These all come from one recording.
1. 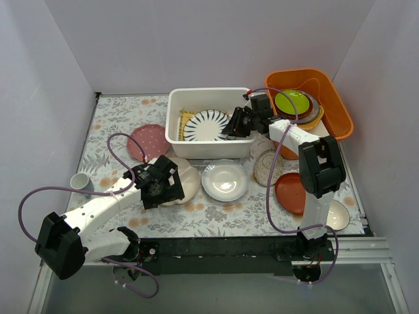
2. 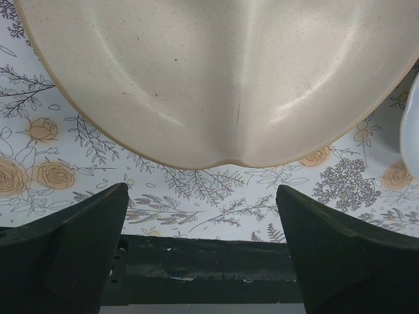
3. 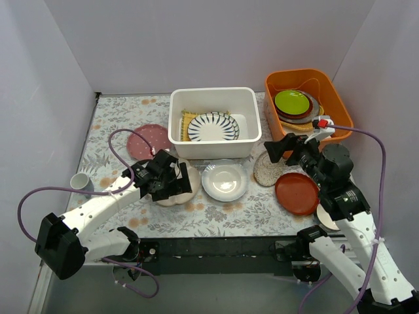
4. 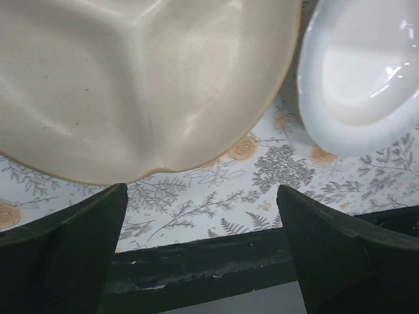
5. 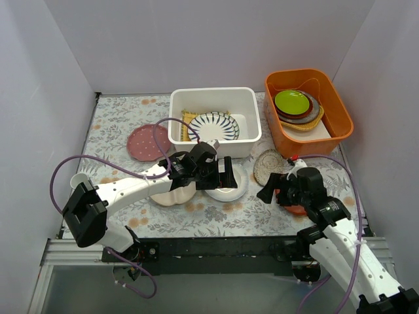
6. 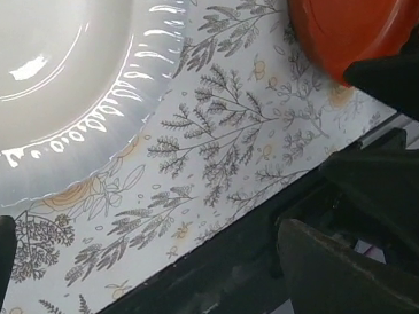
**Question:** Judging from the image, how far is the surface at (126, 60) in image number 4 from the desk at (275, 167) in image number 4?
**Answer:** Between the surface at (126, 60) in image number 4 and the desk at (275, 167) in image number 4, the distance is 18.4 centimeters.

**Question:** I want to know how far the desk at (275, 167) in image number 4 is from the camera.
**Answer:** Relative to the camera, the desk at (275, 167) in image number 4 sits at a depth of 27.3 centimeters.

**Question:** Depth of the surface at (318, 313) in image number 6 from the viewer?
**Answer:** In camera coordinates, the surface at (318, 313) in image number 6 has a depth of 11.9 centimeters.

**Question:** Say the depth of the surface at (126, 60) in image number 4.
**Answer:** The distance from the camera to the surface at (126, 60) in image number 4 comes out to 15.0 centimeters.

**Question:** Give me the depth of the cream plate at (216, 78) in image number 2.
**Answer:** The depth at the cream plate at (216, 78) in image number 2 is 15.1 centimeters.

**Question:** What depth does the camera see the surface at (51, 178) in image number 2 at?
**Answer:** The image puts the surface at (51, 178) in image number 2 at a depth of 20.0 centimeters.

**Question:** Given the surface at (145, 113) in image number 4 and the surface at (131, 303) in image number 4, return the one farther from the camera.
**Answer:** From the camera's viewpoint, the farther of the surface at (145, 113) in image number 4 and the surface at (131, 303) in image number 4 is the surface at (131, 303) in image number 4.

